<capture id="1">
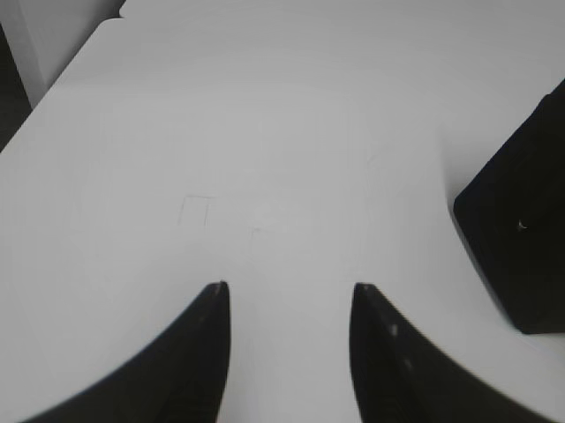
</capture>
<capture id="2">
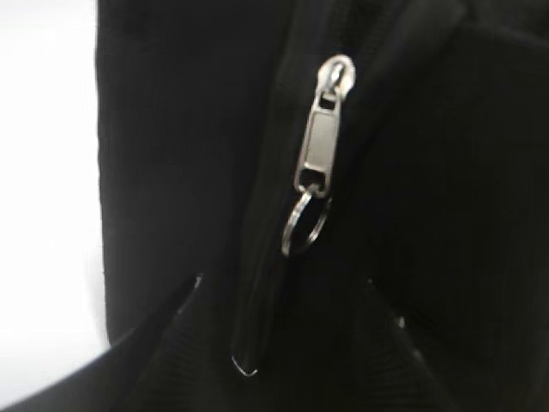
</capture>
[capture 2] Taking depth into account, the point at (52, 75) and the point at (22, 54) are 1.9 inches apart.
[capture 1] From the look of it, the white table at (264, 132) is 17.6 inches from the camera.
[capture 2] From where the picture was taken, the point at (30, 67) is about 12.8 inches away.
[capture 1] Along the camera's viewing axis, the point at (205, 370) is 3.5 inches out.
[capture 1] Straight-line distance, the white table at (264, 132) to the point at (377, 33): 11.2 inches.
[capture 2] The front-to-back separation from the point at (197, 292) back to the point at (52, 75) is 8.5 inches.
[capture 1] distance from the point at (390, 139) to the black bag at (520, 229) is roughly 7.0 inches
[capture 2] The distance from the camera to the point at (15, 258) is 8.1 inches.
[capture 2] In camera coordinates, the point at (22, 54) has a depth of 13.4 inches.
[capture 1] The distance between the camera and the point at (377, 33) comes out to 24.4 inches.
